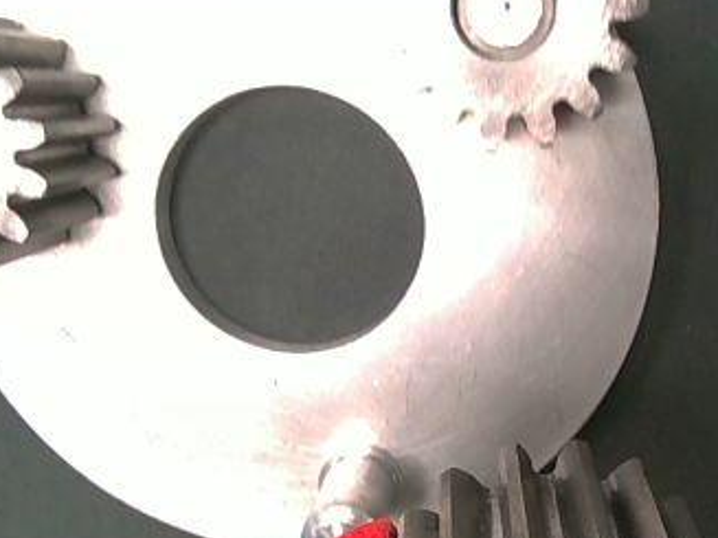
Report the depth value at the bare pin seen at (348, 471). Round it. Roughly 7 inches from the viewpoint.
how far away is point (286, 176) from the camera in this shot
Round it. 7 inches or so.
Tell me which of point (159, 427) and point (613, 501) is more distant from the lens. The more distant is point (159, 427).
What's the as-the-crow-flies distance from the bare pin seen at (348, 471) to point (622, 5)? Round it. roughly 4 inches
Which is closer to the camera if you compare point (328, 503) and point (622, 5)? Point (622, 5) is closest.
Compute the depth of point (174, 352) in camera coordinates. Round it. Roughly 7 inches.
